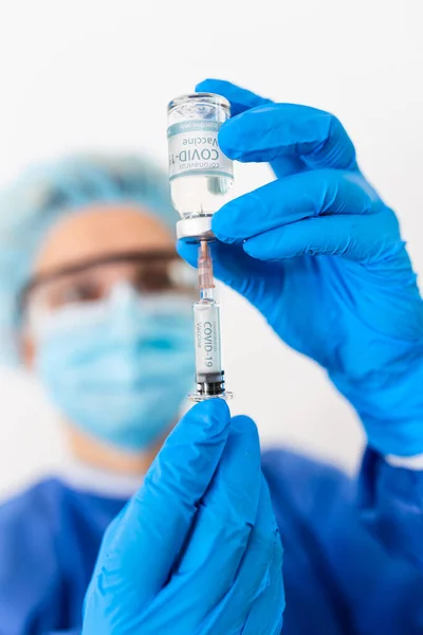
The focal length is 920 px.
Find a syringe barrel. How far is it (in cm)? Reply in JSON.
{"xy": [207, 339], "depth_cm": 31.6}
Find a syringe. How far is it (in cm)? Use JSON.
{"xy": [206, 333], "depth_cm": 31.6}
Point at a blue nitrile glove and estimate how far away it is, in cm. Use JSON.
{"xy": [192, 541], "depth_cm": 31.3}
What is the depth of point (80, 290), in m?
0.438
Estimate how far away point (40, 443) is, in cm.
44.6
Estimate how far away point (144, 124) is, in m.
0.455
